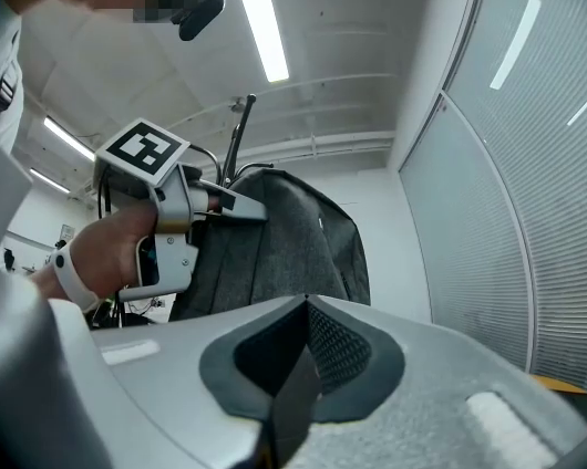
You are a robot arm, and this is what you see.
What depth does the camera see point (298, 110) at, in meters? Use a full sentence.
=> The depth of point (298, 110) is 1.881 metres.
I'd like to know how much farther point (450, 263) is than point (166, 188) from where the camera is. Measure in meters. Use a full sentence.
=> Point (450, 263) is farther from the camera than point (166, 188) by 0.871 metres.
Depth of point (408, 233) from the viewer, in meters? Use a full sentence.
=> The distance between the lens and point (408, 233) is 1.584 metres.
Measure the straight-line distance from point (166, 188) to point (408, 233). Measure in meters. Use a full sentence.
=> Taking depth into account, point (166, 188) and point (408, 233) are 1.989 metres apart.
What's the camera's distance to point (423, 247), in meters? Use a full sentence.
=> Seen from the camera, point (423, 247) lies at a depth of 1.375 metres.
